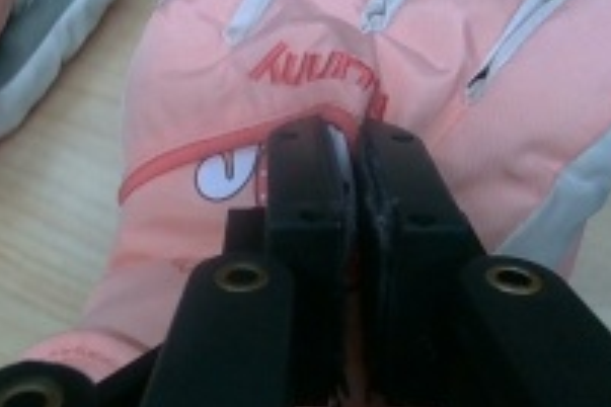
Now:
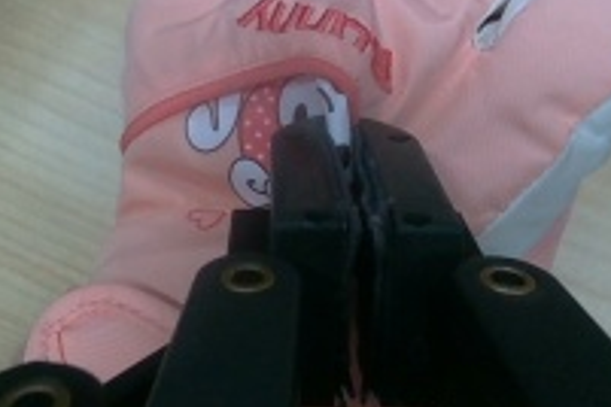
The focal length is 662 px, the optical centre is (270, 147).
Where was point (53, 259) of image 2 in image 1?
out of view
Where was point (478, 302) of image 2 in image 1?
on the gripper
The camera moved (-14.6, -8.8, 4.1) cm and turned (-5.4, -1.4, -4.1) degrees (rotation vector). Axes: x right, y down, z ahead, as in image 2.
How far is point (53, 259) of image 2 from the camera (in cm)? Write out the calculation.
Same point in image 1: out of view, so can't triangulate
Depth by eye: about 21.3 cm
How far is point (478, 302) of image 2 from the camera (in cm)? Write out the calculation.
Same point in image 1: it moves with the camera, so can't triangulate
Depth by eye: about 6.9 cm
